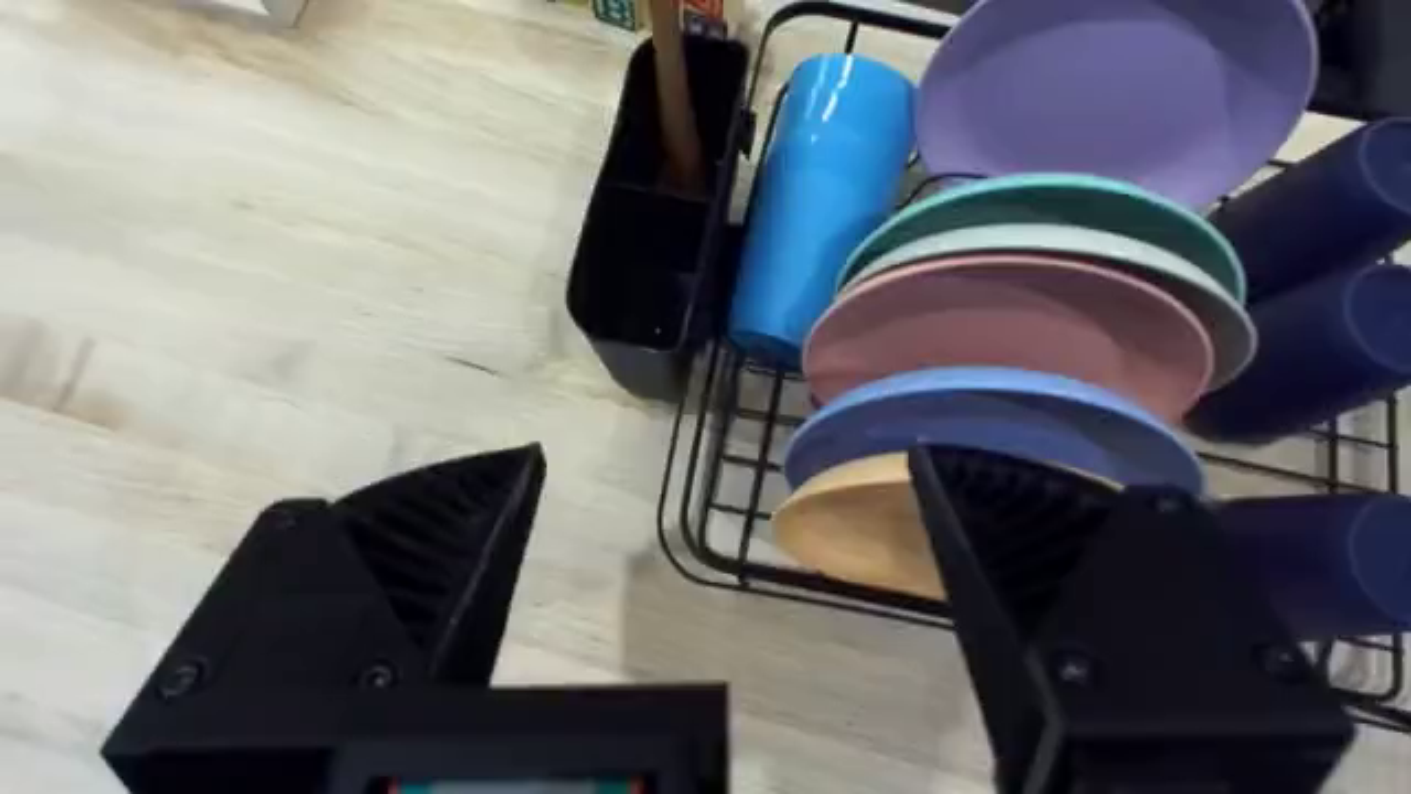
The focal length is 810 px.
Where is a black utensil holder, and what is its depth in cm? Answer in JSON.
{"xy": [653, 274], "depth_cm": 45.3}
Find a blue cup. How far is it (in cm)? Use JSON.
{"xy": [1330, 362], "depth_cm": 35.8}
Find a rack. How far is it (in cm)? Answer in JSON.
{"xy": [741, 409], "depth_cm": 45.3}
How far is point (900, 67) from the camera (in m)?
0.520
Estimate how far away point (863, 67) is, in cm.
40.6
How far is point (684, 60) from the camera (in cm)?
38.4
